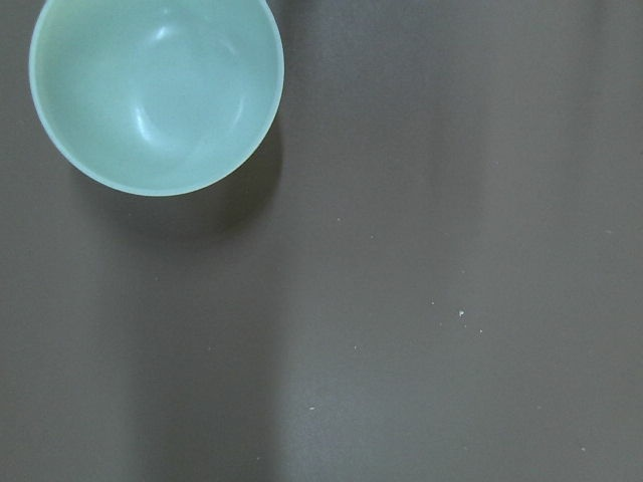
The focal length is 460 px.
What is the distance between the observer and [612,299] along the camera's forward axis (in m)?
0.306

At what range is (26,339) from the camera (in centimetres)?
30.3

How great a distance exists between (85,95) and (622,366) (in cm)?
38.3

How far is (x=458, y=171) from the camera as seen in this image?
0.996 ft

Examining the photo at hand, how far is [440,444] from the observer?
30.7 centimetres

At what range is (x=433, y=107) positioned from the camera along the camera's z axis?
0.303 m

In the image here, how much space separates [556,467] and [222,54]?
0.350 m

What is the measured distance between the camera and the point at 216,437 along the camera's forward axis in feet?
1.004

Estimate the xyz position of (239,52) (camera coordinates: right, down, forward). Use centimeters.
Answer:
(-5.2, -11.8, 29.3)

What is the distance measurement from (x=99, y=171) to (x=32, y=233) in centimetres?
8.8

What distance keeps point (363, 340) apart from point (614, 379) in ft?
0.553

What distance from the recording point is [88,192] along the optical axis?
0.995 ft

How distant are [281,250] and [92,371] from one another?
0.482ft

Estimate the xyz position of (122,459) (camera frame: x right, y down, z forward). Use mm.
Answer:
(-132, 145, 305)

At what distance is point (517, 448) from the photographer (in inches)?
12.11

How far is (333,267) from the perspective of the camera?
0.304 metres

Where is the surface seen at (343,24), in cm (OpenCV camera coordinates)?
(1.3, -14.0, 30.2)

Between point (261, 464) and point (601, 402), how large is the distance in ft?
0.750
